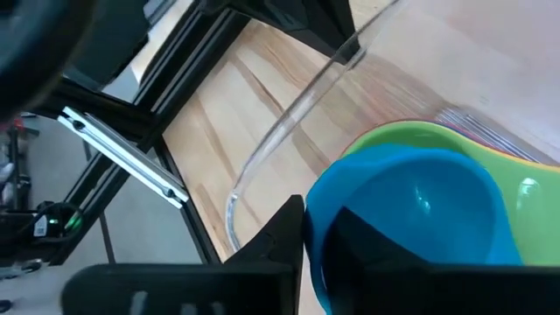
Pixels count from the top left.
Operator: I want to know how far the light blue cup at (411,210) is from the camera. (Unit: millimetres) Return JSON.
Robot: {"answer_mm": 104}
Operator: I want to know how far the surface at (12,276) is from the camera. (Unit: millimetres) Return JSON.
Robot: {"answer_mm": 2354}
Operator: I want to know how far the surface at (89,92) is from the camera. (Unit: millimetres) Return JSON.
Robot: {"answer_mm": 296}
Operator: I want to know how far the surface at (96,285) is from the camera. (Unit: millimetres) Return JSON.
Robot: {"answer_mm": 34}
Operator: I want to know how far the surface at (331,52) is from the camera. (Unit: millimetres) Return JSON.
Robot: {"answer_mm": 146}
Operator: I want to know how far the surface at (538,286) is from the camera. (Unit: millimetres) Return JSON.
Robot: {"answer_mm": 35}
